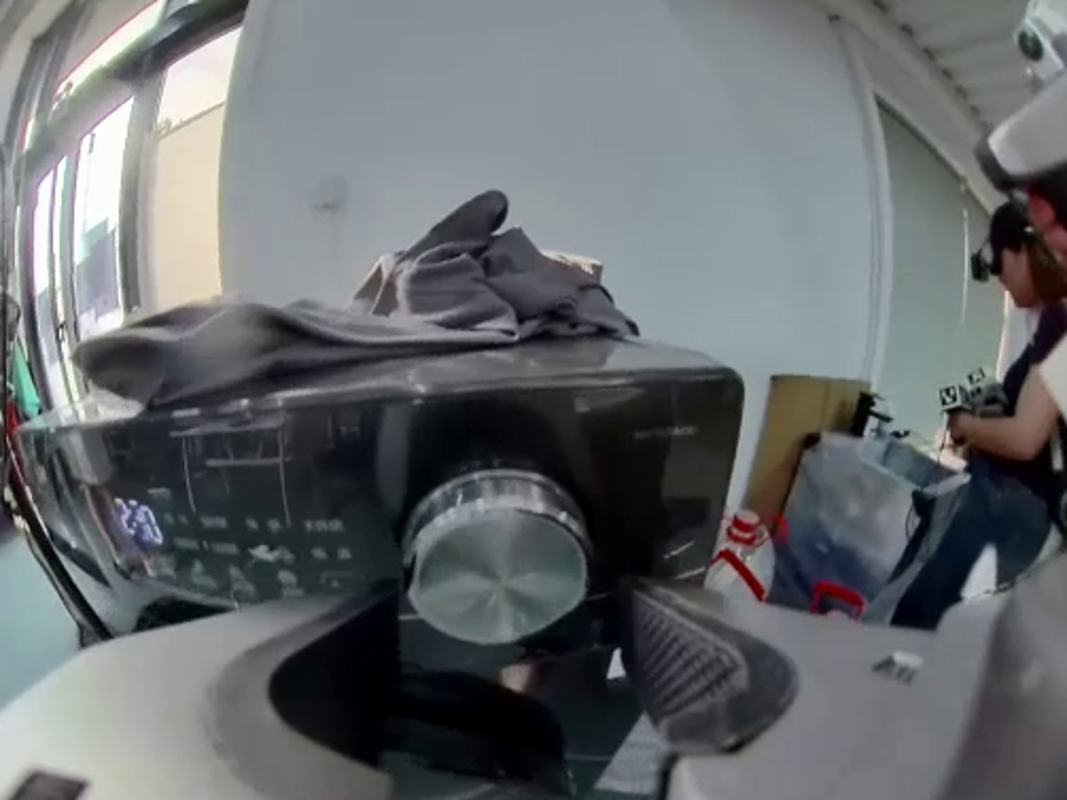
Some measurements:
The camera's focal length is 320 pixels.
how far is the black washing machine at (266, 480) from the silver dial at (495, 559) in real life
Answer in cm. About 7.5 cm.
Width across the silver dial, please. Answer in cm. It's about 5.1 cm across.
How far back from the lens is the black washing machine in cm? Maybe 8.4 cm.
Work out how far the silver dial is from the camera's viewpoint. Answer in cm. About 8.1 cm.
